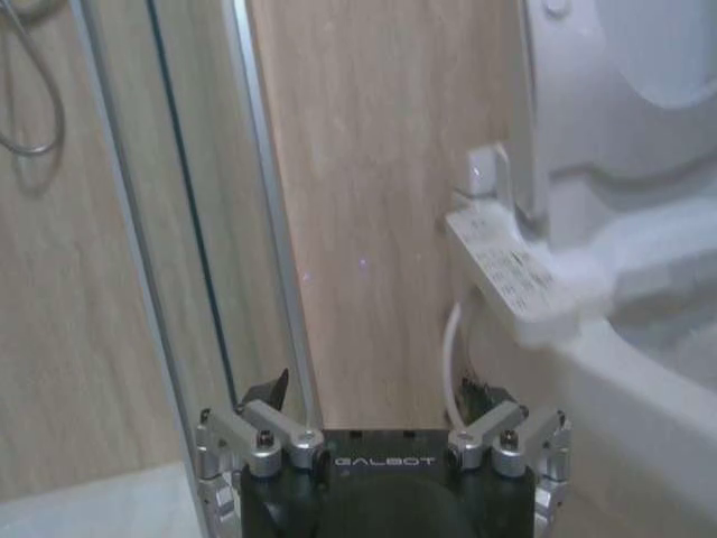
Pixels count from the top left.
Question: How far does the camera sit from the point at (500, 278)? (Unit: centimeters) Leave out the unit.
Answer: 42.4

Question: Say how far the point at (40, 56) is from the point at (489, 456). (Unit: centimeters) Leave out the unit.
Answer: 102.3

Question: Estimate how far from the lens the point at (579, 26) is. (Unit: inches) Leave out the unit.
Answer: 17.8

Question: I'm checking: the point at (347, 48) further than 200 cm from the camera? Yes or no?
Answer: no

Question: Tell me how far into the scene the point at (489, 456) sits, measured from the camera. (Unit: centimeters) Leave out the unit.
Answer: 12.4

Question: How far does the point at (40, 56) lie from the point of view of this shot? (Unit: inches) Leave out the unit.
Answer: 29.6

